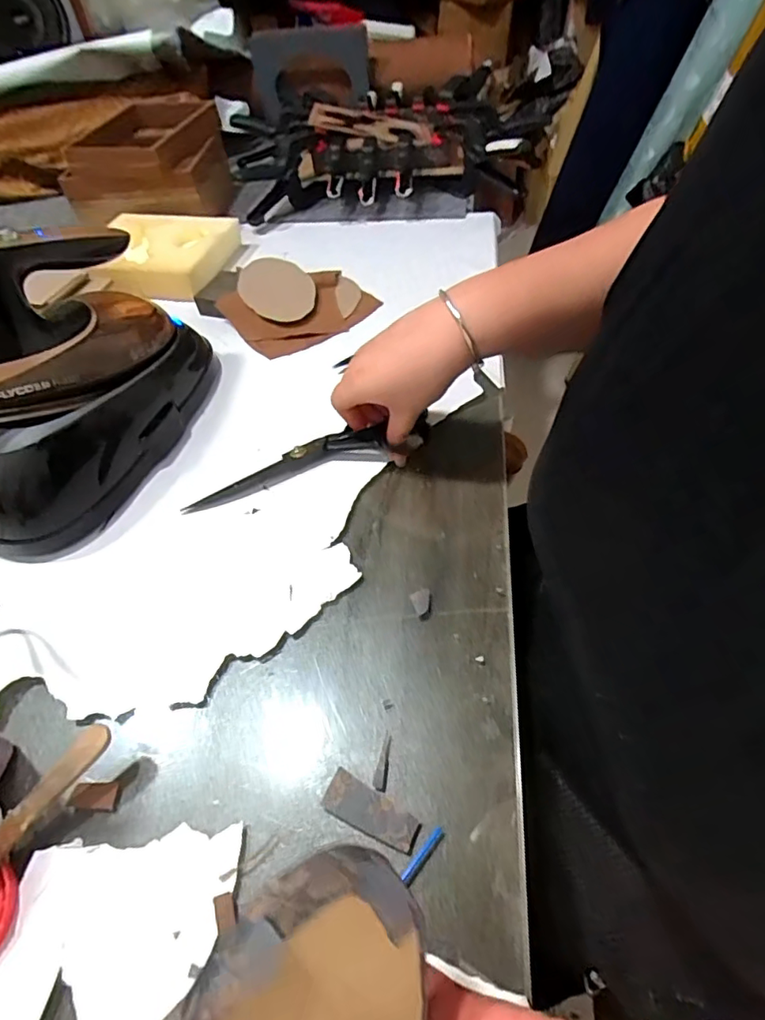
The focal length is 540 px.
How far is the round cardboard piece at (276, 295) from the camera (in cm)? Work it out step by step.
Edge pixels: (236, 290), (316, 290)
True size ≈ 9.7 cm
Size in the image = 316 - 236 = 80 px
Depth = focal length * true size / size in the image = 540 * 9.7 / 80 = 65.5 cm
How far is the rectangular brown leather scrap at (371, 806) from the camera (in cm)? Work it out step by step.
Edge pixels: (328, 786), (416, 841)
True size ≈ 6.4 cm
Size in the image = sqrt((416 - 328)^2 + (841 - 786)^2) = 104 px
Depth = focal length * true size / size in the image = 540 * 6.4 / 104 = 33.2 cm
